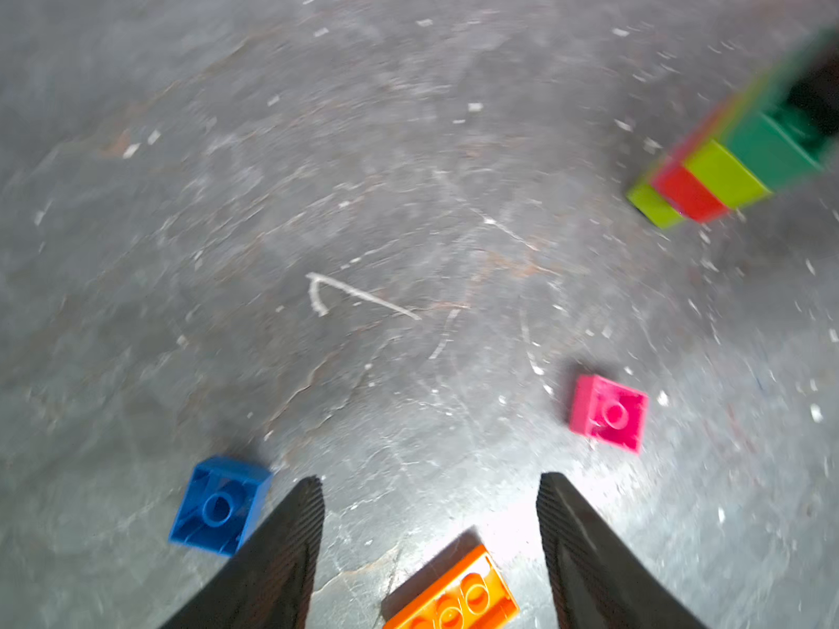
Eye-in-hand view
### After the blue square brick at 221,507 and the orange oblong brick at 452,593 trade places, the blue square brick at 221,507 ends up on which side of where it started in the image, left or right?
right

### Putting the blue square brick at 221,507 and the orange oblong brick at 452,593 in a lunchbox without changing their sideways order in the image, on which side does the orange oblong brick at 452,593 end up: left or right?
right

